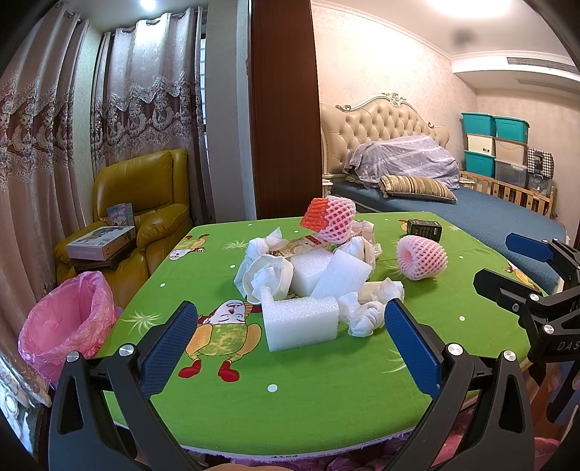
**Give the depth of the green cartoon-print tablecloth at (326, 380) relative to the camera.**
~19.7 cm

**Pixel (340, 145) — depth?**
~195.8 cm

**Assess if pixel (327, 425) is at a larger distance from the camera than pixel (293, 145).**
no

